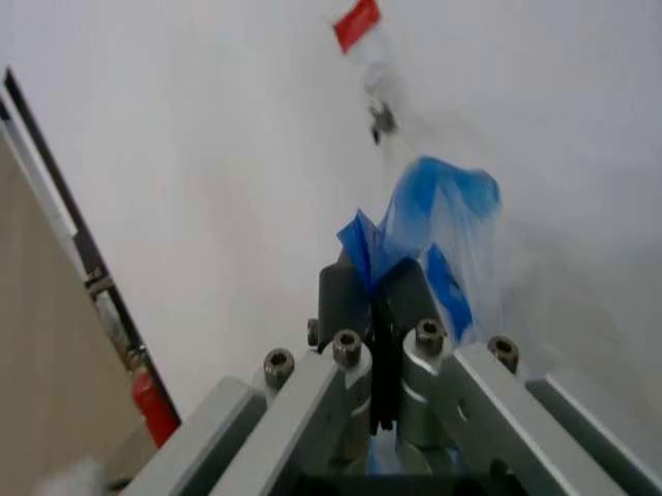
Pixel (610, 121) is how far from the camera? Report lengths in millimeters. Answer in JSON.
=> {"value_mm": 265}
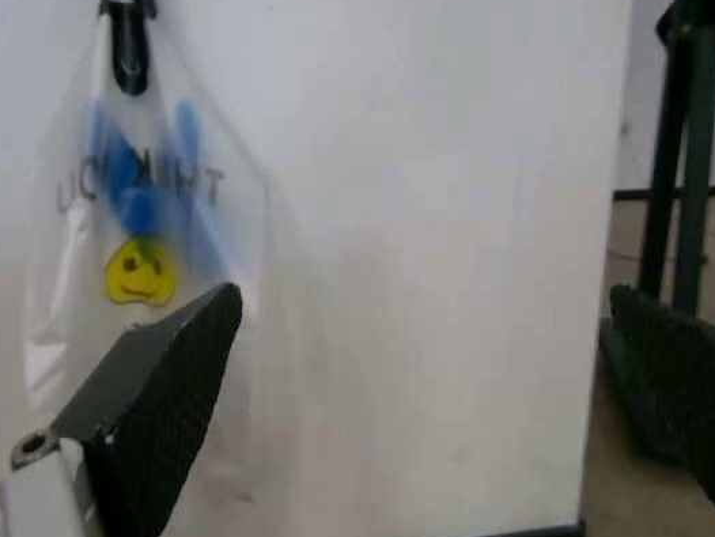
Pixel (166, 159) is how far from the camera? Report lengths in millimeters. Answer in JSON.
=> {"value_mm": 472}
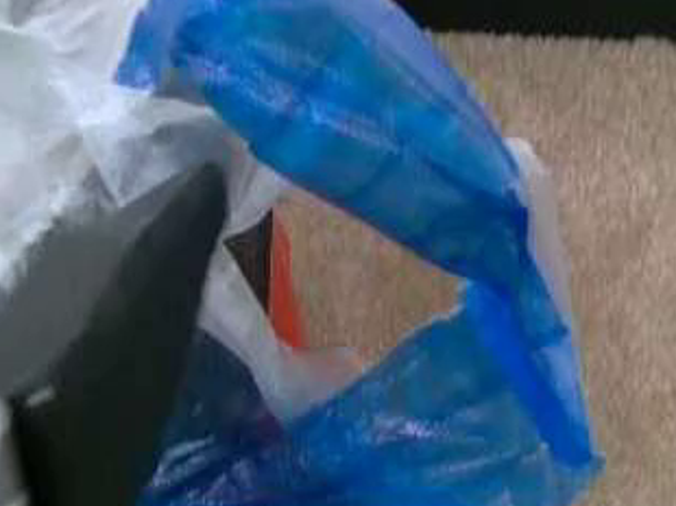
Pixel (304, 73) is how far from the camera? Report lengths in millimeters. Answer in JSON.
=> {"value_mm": 121}
